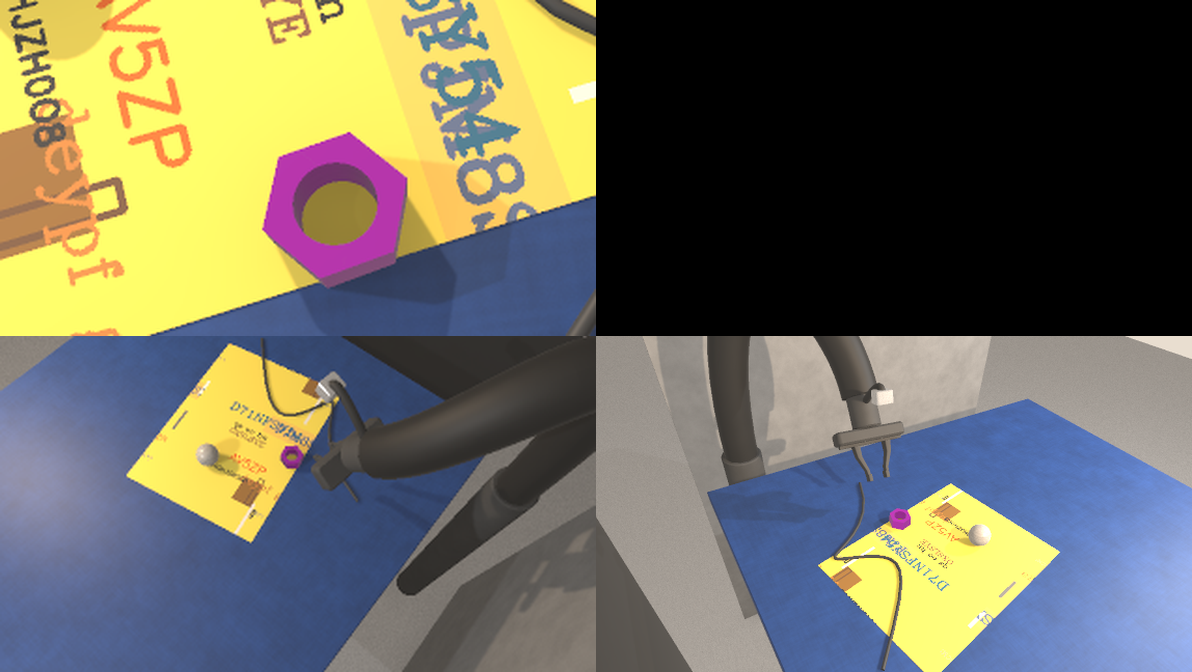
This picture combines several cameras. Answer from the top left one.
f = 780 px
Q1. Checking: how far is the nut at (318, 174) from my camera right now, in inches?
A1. Approximately 9.3 inches.

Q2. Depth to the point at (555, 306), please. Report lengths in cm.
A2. Approximately 22.9 centimetres.

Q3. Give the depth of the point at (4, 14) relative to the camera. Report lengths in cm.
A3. Approximately 28.3 centimetres.

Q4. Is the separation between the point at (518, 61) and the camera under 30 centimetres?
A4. Yes.

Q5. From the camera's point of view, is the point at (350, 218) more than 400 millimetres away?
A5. No.

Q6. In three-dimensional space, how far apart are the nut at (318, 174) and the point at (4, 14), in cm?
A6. Approximately 12.6 centimetres.

